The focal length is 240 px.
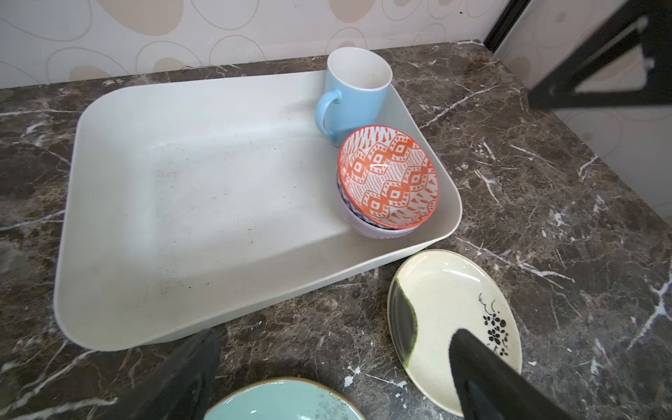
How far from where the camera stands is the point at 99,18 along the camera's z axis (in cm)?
32.6

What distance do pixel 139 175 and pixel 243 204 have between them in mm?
134

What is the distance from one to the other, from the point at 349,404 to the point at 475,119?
48.3 cm

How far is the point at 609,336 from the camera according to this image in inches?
11.81

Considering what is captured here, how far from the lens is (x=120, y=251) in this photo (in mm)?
246

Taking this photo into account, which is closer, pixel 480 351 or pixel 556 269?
pixel 480 351

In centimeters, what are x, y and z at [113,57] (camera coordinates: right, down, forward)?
(-34.0, -21.8, 36.3)

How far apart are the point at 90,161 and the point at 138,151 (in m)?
0.080

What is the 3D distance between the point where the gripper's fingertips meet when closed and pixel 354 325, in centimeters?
18.1

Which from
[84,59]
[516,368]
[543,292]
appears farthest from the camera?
[84,59]

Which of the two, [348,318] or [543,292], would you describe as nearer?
[348,318]

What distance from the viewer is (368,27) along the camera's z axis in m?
0.491

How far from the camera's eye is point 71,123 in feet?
1.047

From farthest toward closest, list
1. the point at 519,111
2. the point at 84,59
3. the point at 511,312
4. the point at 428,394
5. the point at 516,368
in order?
the point at 519,111 → the point at 84,59 → the point at 511,312 → the point at 516,368 → the point at 428,394

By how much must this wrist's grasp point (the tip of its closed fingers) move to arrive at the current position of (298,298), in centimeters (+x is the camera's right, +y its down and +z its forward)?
(-3.9, 4.2, 17.0)

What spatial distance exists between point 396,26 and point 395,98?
0.972 feet

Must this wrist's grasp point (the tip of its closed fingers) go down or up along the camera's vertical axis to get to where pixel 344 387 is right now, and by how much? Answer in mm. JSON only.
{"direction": "down", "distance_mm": 114}

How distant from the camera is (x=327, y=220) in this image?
0.308m

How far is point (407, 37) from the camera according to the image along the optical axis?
1.774 feet

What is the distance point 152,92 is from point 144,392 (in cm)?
31.0

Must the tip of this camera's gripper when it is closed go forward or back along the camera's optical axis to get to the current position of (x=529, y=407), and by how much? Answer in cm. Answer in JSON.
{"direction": "back", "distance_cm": 3.4}

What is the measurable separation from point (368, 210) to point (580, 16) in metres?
0.641

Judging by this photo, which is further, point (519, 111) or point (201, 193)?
point (519, 111)

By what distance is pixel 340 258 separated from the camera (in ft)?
0.946

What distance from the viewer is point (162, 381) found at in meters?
0.067

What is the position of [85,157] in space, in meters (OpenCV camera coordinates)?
(-0.238, -0.046, 0.226)

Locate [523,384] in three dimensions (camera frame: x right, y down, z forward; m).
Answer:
(0.054, 0.046, 0.067)
